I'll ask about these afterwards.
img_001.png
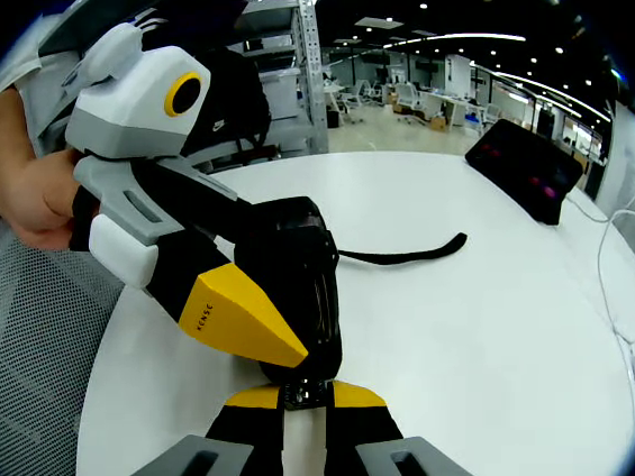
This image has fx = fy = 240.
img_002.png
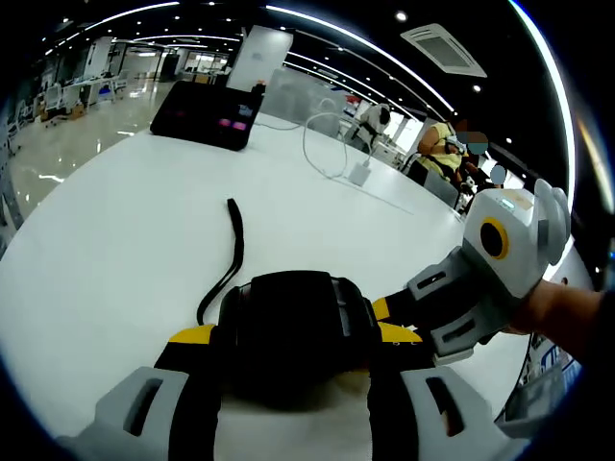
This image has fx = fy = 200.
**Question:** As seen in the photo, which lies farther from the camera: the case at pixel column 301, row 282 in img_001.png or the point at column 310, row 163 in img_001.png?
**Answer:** The point at column 310, row 163 in img_001.png.

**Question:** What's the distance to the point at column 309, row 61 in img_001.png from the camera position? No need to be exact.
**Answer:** Around 642 mm.

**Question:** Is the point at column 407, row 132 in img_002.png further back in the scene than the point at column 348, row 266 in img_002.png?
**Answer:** Yes.

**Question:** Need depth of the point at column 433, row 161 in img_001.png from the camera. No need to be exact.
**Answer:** Around 402 mm.

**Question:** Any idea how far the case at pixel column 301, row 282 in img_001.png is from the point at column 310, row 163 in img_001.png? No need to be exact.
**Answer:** Around 338 mm.

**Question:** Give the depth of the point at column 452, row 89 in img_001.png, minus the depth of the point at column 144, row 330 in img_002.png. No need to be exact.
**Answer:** 3784 mm.

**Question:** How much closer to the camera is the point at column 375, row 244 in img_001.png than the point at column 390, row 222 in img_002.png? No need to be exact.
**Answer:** 194 mm.

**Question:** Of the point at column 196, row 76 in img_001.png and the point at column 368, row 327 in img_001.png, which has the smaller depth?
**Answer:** The point at column 196, row 76 in img_001.png.

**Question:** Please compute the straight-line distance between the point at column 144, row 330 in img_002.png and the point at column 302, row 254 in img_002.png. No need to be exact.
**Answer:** Around 180 mm.

